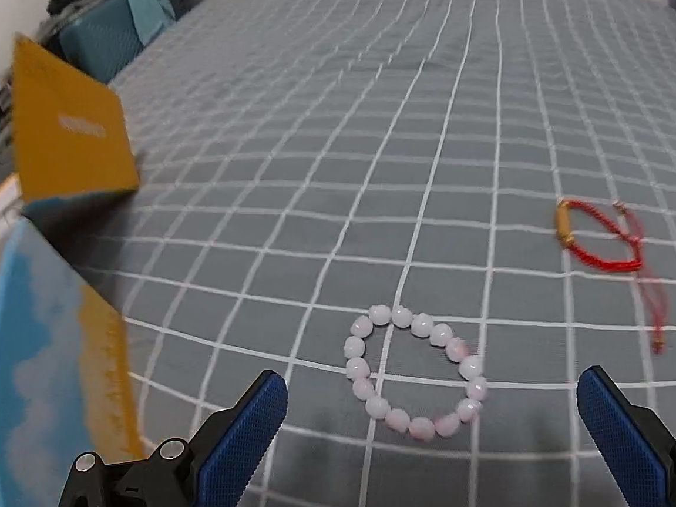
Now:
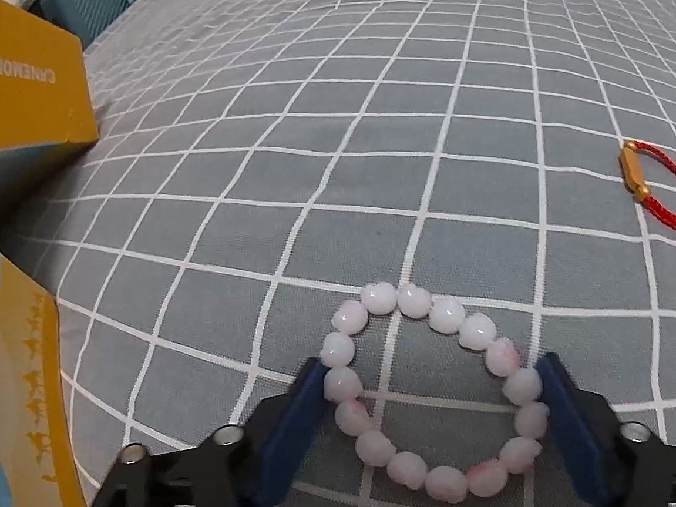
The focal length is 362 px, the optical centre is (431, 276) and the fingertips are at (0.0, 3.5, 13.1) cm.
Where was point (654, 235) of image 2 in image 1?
[575, 272]
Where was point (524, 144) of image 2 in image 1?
[483, 208]
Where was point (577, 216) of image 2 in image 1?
[516, 260]
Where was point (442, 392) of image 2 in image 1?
[419, 373]
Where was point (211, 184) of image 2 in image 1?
[255, 238]
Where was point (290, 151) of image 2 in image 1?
[314, 216]
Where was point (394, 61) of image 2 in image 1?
[389, 137]
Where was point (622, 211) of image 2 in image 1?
[551, 255]
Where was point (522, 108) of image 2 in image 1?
[484, 177]
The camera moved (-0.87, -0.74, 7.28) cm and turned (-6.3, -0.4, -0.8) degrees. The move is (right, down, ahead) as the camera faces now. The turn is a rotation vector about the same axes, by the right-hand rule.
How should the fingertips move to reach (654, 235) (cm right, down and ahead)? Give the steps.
Match in image 1: (575, 272)
Lens distortion: too large to triangulate
Depth by eye ≈ 14.2 cm
Right of the camera ≈ 10.2 cm
Down from the camera ≈ -1.8 cm
Offset = (right, down, depth) − fingertips = (10.2, -1.8, 14.2) − (0.0, 3.5, 13.1) = (10.2, -5.3, 1.1) cm
Would the fingertips close on that exact spot? no
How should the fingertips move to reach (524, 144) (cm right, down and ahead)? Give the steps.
Match in image 1: (483, 208)
Lens distortion: too large to triangulate
Depth by eye ≈ 17.2 cm
Right of the camera ≈ 4.8 cm
Down from the camera ≈ -6.7 cm
Offset = (right, down, depth) − fingertips = (4.8, -6.7, 17.2) − (0.0, 3.5, 13.1) = (4.8, -10.2, 4.1) cm
Would the fingertips close on that exact spot? no
